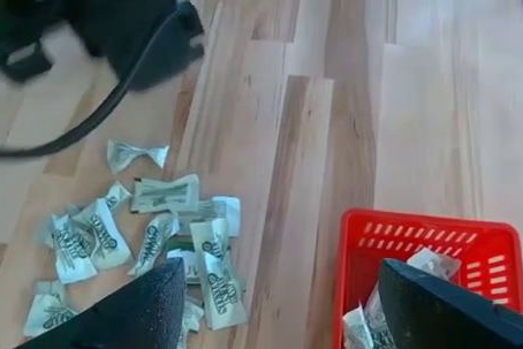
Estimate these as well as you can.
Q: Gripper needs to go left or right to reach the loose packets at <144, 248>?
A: Left
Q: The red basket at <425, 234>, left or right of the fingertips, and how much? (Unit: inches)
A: Right by 4.4 inches
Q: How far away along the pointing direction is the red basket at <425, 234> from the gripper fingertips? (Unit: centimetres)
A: Roughly 14.4 centimetres
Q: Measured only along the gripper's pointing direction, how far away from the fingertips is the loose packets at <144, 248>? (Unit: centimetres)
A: Roughly 17.9 centimetres
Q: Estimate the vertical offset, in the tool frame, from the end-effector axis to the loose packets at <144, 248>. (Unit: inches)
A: Down by 3.2 inches
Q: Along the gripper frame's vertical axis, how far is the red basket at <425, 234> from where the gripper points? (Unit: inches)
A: Down by 2.1 inches
